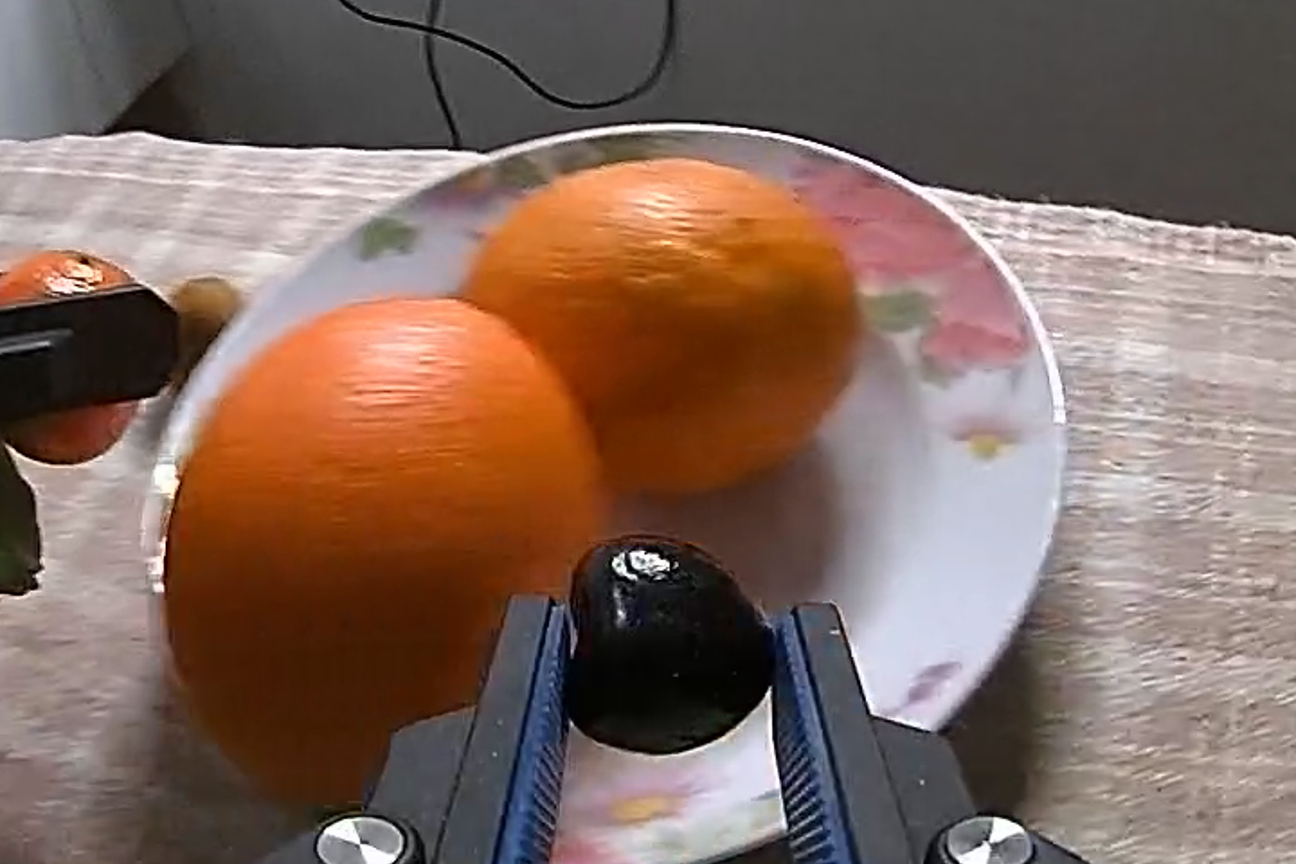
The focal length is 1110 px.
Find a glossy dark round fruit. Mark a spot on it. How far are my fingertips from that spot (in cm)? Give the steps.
Where the fingertips would meet: pixel (666, 657), depth ≈ 12.9 cm
Glossy dark round fruit: pixel (668, 641), depth ≈ 11.4 cm
Ahead = object depth - fingertip depth = 11.4 - 12.9 = -1.5 cm
Right of the fingertips ≈ 0.0 cm
Down from the fingertips ≈ -0.6 cm
Distance = √(ahead² + right² + down²) = √((-1.5)² + 0.0² + (-0.6)²) = 1.6 cm
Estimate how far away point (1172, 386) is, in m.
0.226
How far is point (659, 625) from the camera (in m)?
0.115
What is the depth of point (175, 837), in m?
0.189
